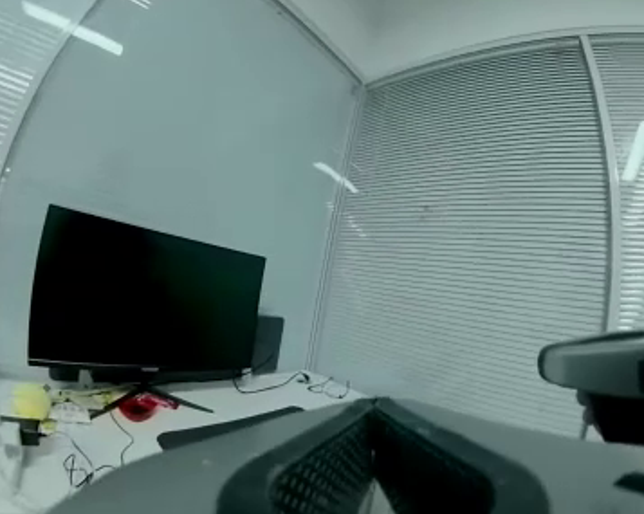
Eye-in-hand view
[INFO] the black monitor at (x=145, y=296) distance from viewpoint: 66.5 cm.
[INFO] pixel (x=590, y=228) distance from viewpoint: 64.8 cm.
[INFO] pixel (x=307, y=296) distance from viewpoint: 133.5 cm.
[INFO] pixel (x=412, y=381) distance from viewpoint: 97.0 cm.
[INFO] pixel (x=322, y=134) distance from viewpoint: 135.0 cm.
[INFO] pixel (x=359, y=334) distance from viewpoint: 118.2 cm.
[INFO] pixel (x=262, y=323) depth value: 108.1 cm.
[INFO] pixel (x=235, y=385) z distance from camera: 94.4 cm.
